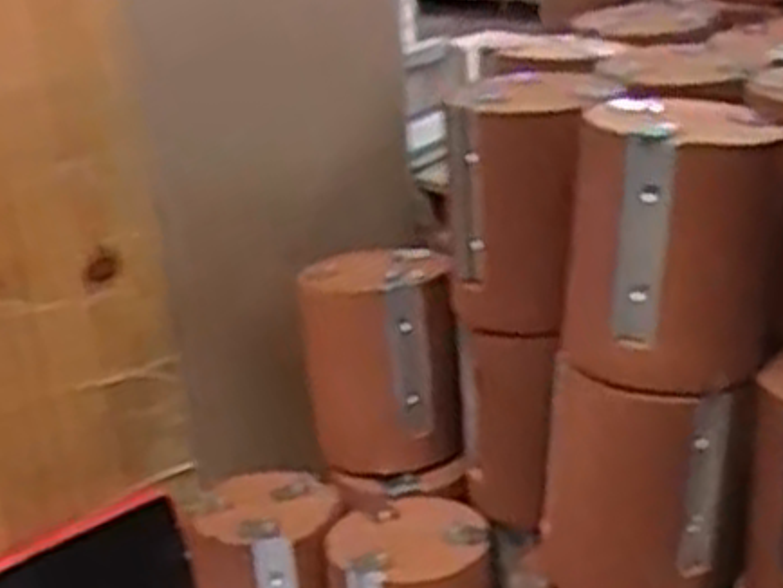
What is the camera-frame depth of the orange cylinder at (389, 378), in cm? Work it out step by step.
Opposite edges: (378, 250), (378, 480)
Real span parallel to the image plane ≈ 12.2 cm
Span in the image = 480 - 250 = 230 px
Focal length ≈ 1310 px
Distance from the camera = focal length · real span / span in the image = 1310 · 12.2 / 230 = 69.5 cm
